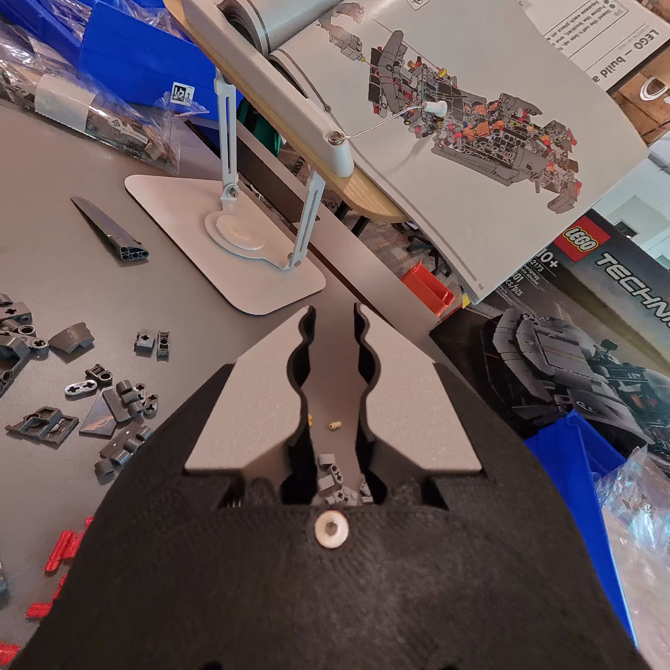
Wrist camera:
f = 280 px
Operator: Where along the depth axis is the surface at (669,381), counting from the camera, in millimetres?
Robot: 320
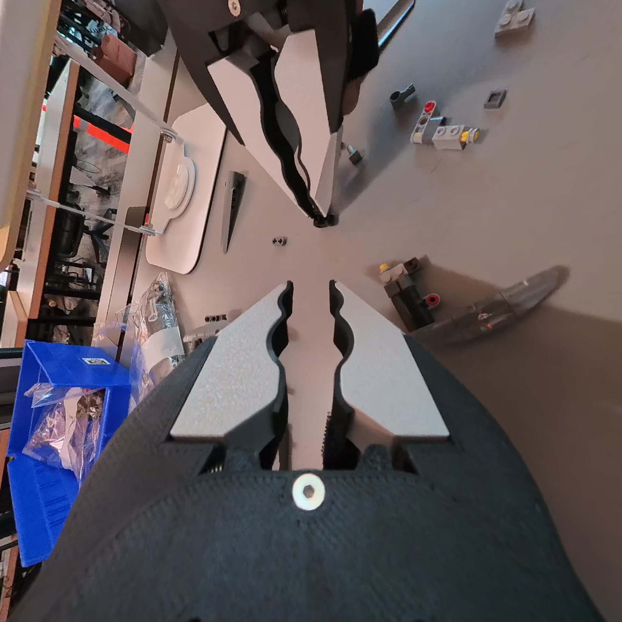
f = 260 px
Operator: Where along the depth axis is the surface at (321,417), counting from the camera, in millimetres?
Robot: 198
